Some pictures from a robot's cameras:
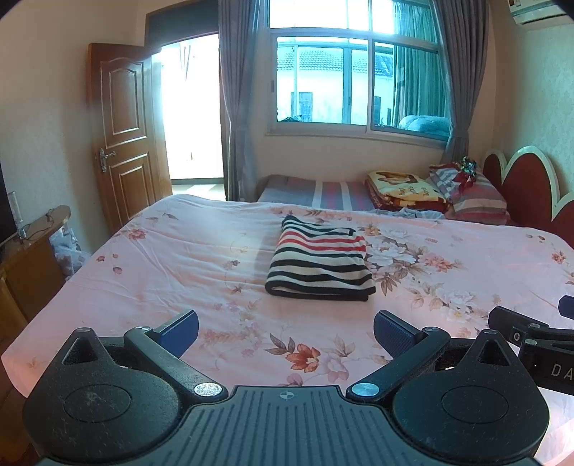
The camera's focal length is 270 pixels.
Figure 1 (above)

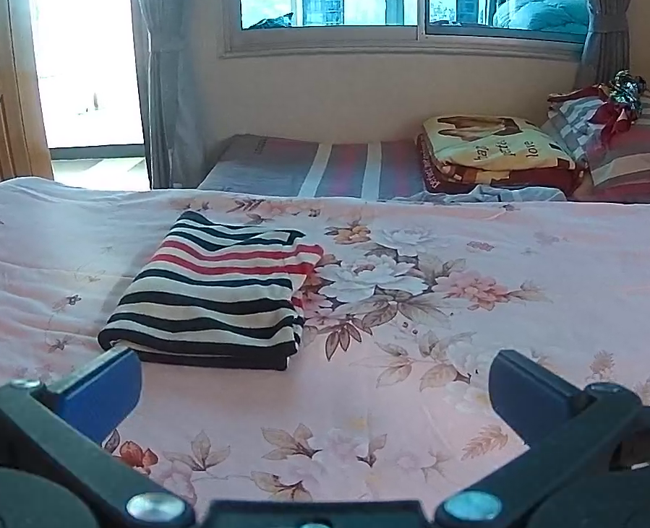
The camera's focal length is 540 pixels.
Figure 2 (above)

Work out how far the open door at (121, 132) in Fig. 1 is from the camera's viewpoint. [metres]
~1.78 m

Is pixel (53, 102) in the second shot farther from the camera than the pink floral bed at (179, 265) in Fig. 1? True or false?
true

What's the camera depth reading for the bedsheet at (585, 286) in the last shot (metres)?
~0.64 m

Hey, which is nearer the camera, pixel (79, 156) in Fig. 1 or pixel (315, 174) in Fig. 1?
pixel (79, 156) in Fig. 1

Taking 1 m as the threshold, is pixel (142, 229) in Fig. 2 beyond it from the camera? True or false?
false

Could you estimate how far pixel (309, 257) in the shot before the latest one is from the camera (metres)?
~0.62 m

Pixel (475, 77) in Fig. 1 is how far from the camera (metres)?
~1.50 m

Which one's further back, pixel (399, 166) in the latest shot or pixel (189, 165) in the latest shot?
pixel (189, 165) in the latest shot

